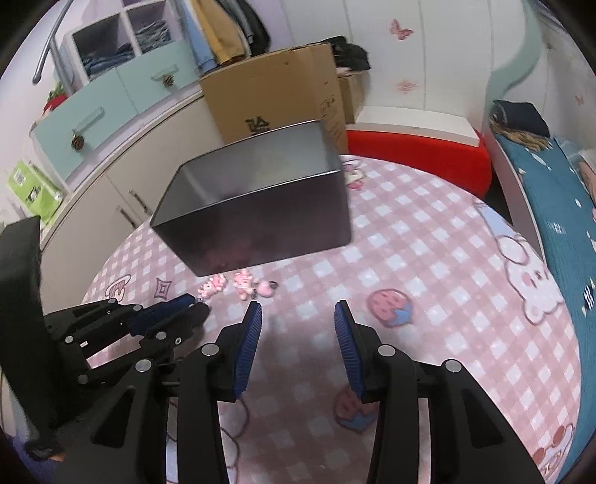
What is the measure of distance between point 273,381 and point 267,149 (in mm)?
193

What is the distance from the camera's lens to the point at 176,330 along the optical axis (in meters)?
0.130

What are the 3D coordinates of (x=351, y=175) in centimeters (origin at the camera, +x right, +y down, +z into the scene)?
(5.5, -7.8, 23.0)

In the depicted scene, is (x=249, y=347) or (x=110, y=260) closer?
(x=249, y=347)

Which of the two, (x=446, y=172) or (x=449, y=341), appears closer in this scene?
(x=449, y=341)

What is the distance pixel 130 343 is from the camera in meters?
0.163

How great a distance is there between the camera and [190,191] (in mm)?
209

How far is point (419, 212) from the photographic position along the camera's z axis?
18.0 cm

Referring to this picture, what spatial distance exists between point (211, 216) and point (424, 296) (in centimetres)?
15.2

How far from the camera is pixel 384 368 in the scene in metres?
0.067

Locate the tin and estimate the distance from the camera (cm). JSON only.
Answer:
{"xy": [261, 223], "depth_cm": 15.2}

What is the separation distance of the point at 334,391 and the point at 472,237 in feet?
0.519

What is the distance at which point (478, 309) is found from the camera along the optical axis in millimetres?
119

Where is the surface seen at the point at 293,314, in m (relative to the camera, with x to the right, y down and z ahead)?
(-0.004, 0.044, 0.153)

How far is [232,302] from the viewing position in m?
0.170

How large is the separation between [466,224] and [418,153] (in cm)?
99.4

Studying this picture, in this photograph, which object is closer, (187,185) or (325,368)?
(325,368)

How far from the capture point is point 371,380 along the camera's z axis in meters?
0.063

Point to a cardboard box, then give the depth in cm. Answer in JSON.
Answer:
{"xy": [276, 101], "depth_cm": 65.2}
